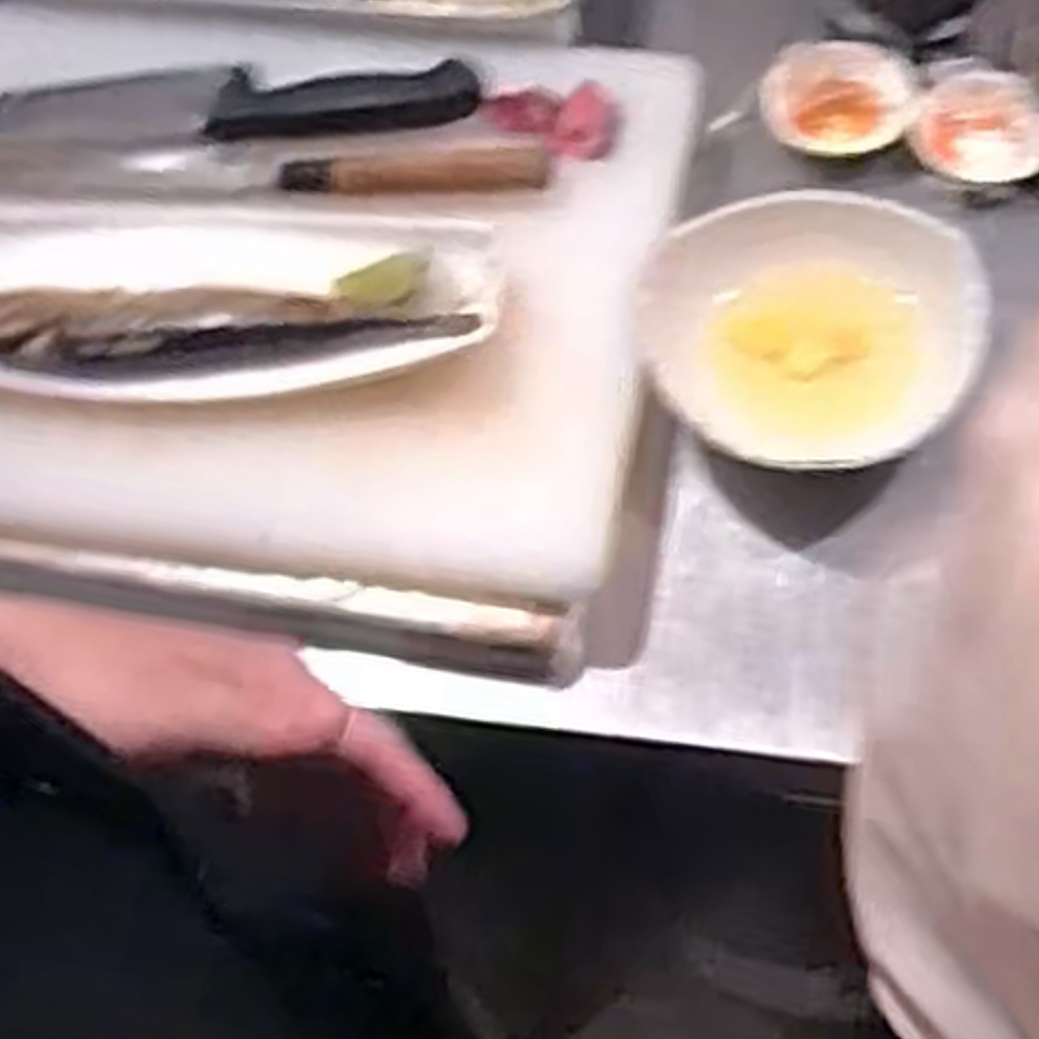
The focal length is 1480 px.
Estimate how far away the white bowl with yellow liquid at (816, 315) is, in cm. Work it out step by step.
Endpoints: (639, 330), (990, 330)
Actual size ≈ 16.3 cm
Apparent size = 990 - 639 = 351 px
Depth = focal length × actual size / apparent size = 1480 × 16.3 / 351 = 68.7 cm
